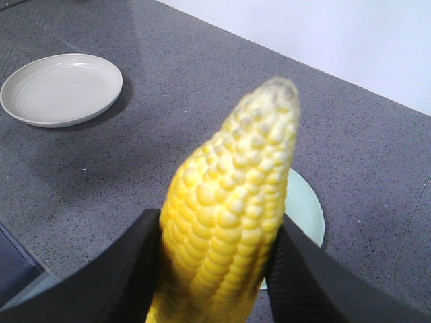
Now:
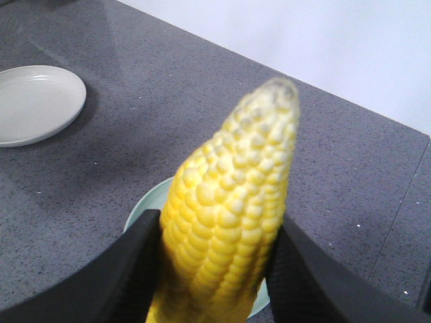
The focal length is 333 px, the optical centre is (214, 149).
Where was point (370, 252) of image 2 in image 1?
[397, 229]
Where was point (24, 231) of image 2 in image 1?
[73, 204]
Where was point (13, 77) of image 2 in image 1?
[52, 64]
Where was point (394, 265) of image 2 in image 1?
[420, 241]
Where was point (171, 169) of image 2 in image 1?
hidden
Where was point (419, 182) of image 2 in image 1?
out of view
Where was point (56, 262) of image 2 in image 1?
[105, 231]
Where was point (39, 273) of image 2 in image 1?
[90, 240]
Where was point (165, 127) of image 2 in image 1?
[197, 113]
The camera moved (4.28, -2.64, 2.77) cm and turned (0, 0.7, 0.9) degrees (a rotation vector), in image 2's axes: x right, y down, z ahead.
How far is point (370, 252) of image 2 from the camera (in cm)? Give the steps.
Same point in image 1: (397, 229)
Lens distortion: small
With the camera's turn undone = (397, 229) rotated by (0, -0.7, -0.9) degrees = (393, 226)
Shift in y = 226 - 252 = -26 px
Pixels from centre = 226 - 149 = 77 px
Depth = (focal length · move down - pixels from centre · move ahead) / shift = (333 · (-2.64) - 77 · 2.77) / (-26) = (-879.12 - 213.29) / (-26) = -1092.41 / (-26) = 42.0 cm
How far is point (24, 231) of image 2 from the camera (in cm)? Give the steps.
Same point in image 1: (73, 204)
Lens distortion: small
With the camera's turn undone = (73, 204) rotated by (0, -0.7, -0.9) degrees = (69, 207)
Shift in x = 69 - 24 = 45 px
Pixels from centre = 69 - 214 = -145 px
Depth = (focal length · move right - pixels from centre · move ahead) / shift = (333 · 4.28 - (-145) · 2.77) / 45 = (1425.24 - (-401.65)) / 45 = 1826.89 / 45 = 40.6 cm
